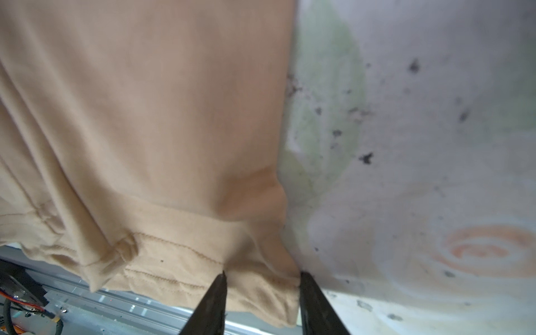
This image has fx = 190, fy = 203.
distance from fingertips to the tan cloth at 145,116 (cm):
8.5
